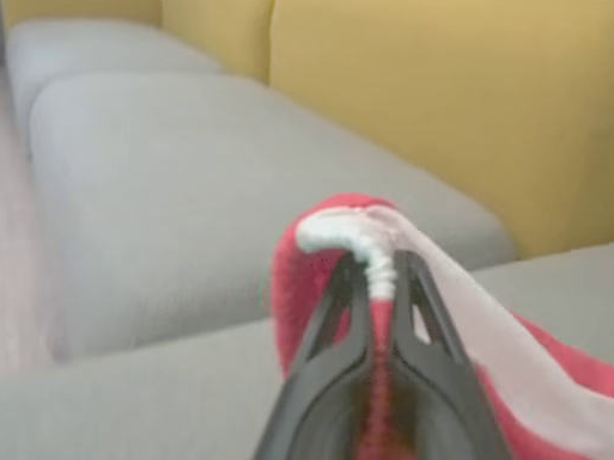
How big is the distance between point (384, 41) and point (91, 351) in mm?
802

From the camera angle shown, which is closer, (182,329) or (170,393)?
(170,393)

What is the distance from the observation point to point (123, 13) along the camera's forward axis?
267.3 centimetres

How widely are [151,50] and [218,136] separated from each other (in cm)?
100.3

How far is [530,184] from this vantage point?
2.756 ft

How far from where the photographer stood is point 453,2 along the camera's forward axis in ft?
3.21

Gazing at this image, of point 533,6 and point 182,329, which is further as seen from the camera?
point 533,6

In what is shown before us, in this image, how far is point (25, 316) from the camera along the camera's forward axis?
46.64 inches

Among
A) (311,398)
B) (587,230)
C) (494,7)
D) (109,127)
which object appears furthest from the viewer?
(109,127)

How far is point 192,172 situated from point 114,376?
1.547ft

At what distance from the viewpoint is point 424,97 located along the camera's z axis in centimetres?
105.4

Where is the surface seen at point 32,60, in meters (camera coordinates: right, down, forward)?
(-0.790, -0.495, 1.788)

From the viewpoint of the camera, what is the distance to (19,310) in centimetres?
120.6

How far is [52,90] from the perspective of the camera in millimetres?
1421

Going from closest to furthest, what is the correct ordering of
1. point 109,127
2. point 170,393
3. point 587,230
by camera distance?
point 170,393, point 587,230, point 109,127

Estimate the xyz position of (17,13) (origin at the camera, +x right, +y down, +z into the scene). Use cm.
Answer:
(-119.3, -90.2, 255.2)

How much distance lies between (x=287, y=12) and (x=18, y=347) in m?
1.01

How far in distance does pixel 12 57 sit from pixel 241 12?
858 mm

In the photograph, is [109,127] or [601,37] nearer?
[601,37]

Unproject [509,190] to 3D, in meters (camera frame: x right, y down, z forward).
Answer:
(0.314, -0.062, 0.877)

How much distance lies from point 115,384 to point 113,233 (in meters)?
0.33

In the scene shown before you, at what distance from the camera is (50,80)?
1556mm

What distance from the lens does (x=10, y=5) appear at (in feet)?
8.36
